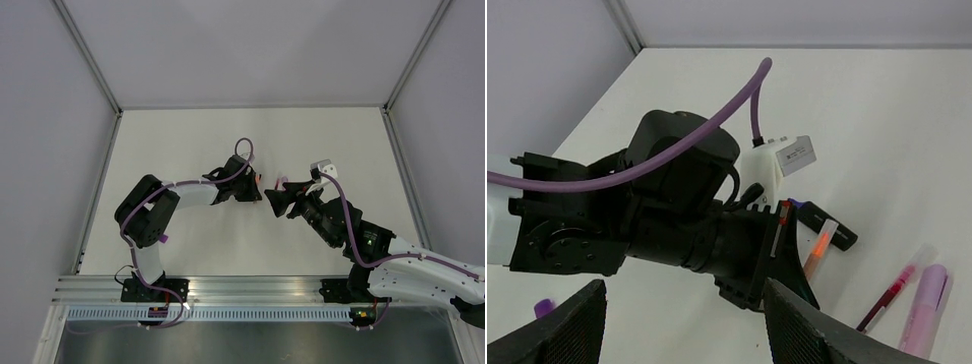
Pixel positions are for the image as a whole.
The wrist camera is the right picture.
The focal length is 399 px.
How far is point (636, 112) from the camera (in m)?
0.747
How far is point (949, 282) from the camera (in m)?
0.383
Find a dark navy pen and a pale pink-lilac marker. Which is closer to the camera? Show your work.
Dark navy pen: at (842, 234), depth ≈ 43.9 cm
Pale pink-lilac marker: at (924, 310), depth ≈ 36.0 cm
Comparison: 36.0 < 43.9
Answer: pale pink-lilac marker
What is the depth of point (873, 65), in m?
0.589
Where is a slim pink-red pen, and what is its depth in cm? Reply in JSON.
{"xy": [889, 295], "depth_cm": 39.0}
